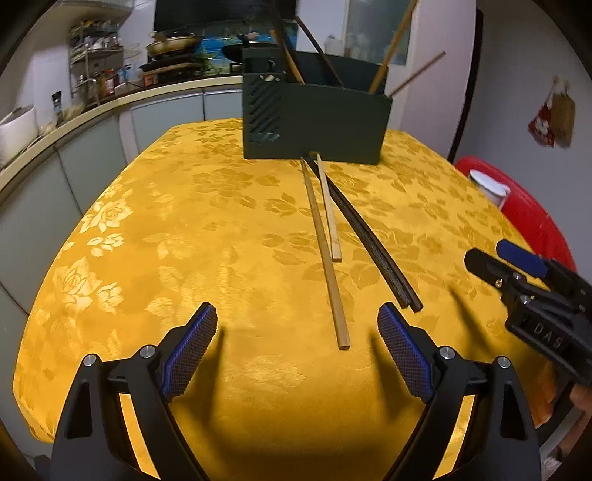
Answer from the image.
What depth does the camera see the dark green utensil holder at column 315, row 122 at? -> 27.6 centimeters
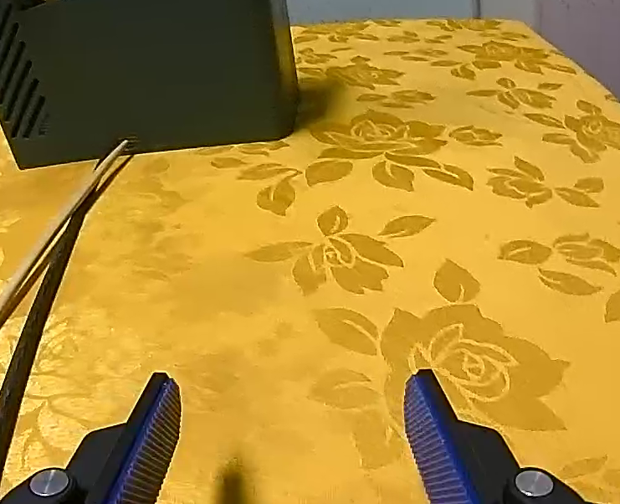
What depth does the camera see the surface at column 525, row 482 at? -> 7.5 centimeters
